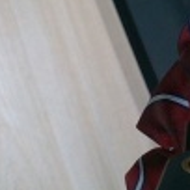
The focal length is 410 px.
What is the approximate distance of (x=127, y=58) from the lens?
0.341 meters

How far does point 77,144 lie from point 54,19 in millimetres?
107

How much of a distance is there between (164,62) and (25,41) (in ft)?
0.382

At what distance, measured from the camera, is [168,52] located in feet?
1.097

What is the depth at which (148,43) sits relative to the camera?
0.339 meters

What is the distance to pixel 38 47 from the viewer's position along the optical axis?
0.356m

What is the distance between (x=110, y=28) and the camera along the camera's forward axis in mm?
349

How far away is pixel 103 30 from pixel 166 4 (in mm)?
58

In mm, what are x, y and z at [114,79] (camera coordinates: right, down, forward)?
(17, -13, 339)

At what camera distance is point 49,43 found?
13.99 inches

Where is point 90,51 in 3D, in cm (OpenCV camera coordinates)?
(-0.3, -3.7, 34.8)

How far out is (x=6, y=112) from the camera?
1.142 feet

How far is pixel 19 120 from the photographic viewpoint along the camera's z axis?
1.132 ft

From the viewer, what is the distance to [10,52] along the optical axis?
359 millimetres

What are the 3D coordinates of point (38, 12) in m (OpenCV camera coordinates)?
(-0.046, -0.071, 0.363)
